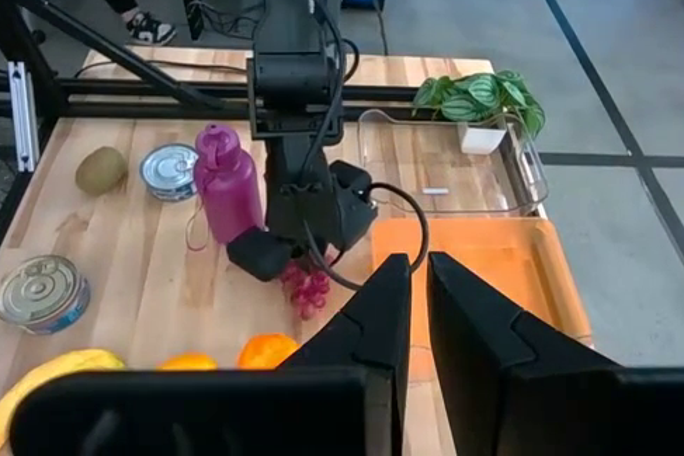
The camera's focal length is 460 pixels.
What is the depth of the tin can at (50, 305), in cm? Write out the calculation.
Actual span ≈ 8.8 cm
Edges: (16, 271), (70, 324)
Apparent span = √((70 − 16)² + (324 − 271)²) = 76 px
Depth = focal length × actual span ÷ apparent span = 460 × 8.8 ÷ 76 = 53.3 cm
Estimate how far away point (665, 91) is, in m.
2.349
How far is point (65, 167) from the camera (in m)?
0.665
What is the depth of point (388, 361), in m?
0.060
